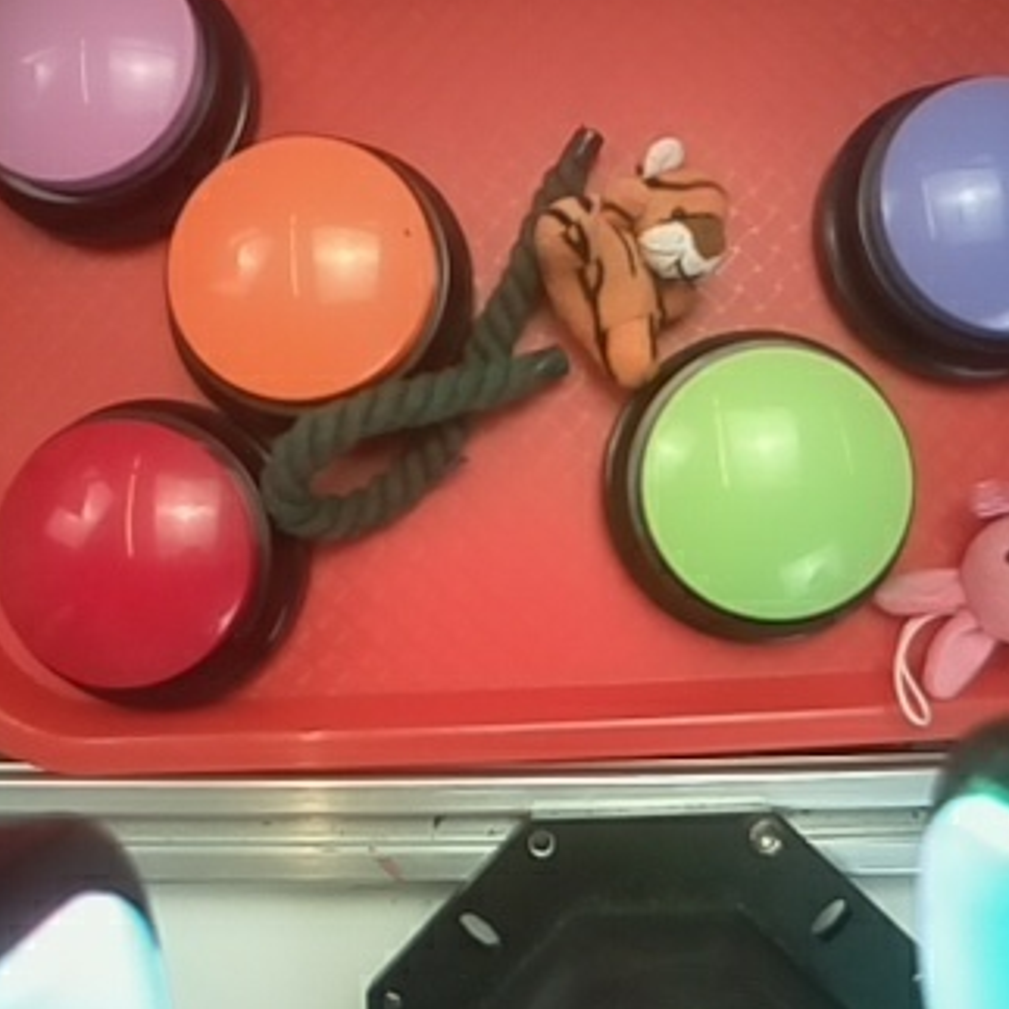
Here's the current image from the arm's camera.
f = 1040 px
- What's the actual width across the small orange plush tiger at (626,251)? Report lengths in metres.
- 0.055 meters
- In the real world, how wide is the orange button at (307,257)? Report lengths in metres.
- 0.072 meters
